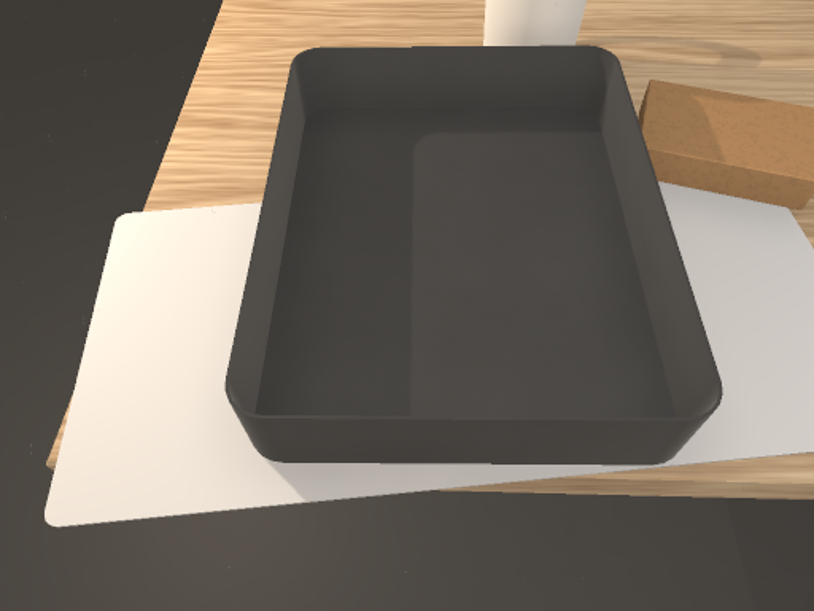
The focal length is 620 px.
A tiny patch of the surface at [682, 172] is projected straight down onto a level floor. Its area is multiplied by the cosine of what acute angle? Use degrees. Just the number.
90
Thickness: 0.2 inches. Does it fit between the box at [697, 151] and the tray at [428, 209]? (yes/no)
Yes
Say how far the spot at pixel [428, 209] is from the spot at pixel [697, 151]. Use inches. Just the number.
7.4
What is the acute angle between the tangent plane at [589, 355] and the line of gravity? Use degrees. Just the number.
90
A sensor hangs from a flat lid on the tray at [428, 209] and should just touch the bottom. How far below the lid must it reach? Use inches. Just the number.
2.1
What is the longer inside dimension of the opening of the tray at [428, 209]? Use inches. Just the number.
11.5
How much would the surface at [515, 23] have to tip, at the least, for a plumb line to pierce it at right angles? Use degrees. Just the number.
89
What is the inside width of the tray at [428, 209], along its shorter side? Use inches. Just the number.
9.1
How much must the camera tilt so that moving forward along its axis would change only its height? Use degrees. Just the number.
35
